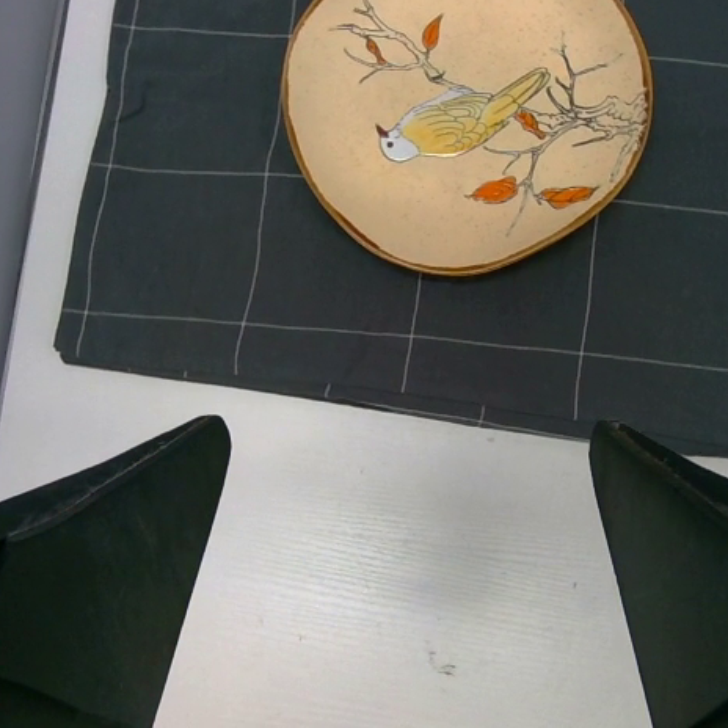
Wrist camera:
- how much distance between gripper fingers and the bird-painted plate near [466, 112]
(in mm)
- roughly 255 mm
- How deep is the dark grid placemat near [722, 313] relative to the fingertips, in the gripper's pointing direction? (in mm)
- roughly 154 mm
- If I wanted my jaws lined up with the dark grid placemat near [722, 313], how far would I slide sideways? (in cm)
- right: 16.6 cm
